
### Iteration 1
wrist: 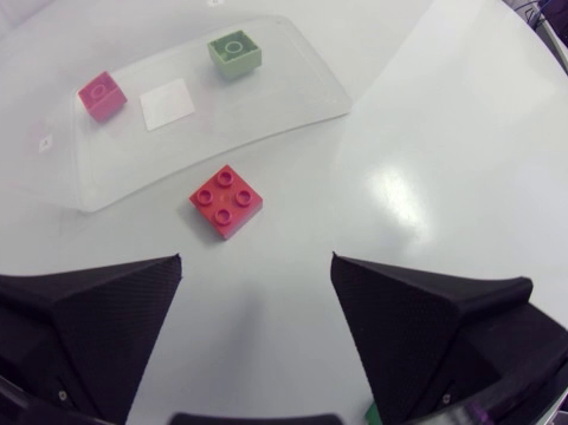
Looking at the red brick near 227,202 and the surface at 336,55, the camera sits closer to the red brick near 227,202.
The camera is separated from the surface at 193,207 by 0.17m.

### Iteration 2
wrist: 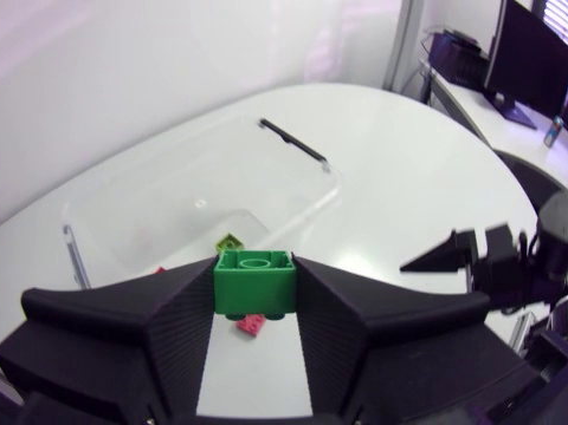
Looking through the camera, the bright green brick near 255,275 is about 0.10m away.

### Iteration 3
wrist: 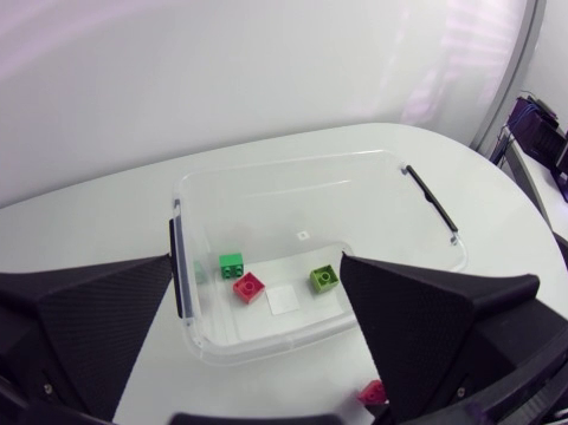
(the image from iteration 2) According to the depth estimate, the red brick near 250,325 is 0.33m from the camera.
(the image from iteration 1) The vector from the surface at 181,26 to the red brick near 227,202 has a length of 0.20m.
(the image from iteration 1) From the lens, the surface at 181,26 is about 0.21m away.
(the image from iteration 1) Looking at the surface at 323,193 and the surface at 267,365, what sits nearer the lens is the surface at 267,365.
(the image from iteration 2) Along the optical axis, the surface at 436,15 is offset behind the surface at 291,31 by 0.53m.
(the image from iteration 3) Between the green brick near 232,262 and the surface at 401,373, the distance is 0.31m.
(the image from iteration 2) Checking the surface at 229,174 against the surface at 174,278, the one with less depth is the surface at 174,278.
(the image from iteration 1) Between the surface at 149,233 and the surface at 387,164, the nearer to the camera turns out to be the surface at 149,233.
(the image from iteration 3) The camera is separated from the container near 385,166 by 0.33m.
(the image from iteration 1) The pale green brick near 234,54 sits 0.18m from the camera.
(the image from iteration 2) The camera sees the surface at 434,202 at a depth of 0.51m.
